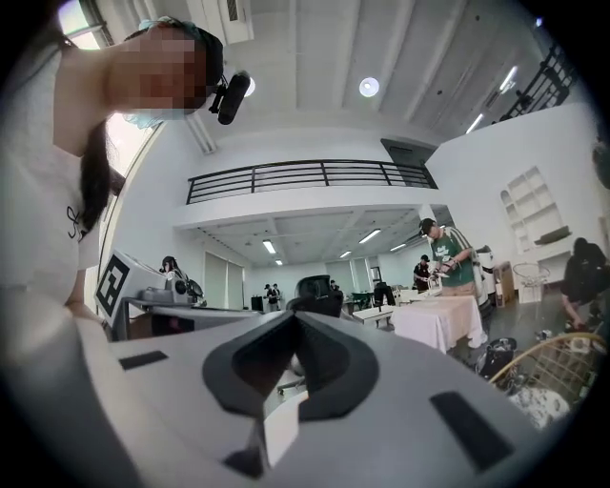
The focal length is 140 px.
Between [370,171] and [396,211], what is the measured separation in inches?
46.36

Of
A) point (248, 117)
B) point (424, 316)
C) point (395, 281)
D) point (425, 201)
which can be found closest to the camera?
point (424, 316)

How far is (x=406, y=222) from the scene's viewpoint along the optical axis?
11.766ft

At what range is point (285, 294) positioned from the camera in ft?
17.84

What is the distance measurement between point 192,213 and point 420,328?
3899mm

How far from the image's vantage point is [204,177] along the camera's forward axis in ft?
9.45

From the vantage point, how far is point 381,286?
125.96 inches

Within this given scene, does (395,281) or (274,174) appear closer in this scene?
(274,174)

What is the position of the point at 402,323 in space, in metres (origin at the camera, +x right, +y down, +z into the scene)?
(1.064, 0.826, 1.194)

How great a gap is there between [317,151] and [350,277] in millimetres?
4384

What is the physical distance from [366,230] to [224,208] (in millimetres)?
3745

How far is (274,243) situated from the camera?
14.715ft

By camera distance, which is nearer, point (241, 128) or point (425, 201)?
point (425, 201)

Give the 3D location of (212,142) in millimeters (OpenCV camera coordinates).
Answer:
(-2310, -2673, 2972)

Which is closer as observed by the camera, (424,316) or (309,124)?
(424,316)

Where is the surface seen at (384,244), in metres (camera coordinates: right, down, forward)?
(3.284, 0.020, 5.120)

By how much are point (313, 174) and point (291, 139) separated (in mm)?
1371

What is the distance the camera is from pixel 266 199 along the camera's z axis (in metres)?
2.57

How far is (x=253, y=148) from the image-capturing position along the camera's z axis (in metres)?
3.20

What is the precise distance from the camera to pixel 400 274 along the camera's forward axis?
16.264ft

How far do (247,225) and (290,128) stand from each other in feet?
9.61

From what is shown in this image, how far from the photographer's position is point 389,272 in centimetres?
499.6

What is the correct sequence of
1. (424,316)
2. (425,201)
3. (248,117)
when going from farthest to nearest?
(248,117)
(425,201)
(424,316)
